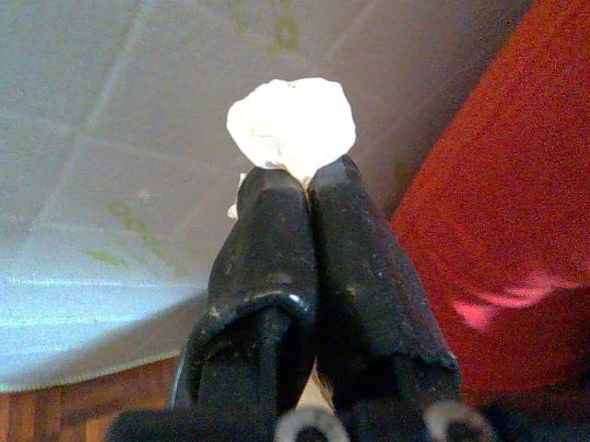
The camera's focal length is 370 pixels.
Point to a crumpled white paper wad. [292, 124]
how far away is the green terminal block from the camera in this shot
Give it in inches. Not in view.
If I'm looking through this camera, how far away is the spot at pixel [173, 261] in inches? About 15.3 in.
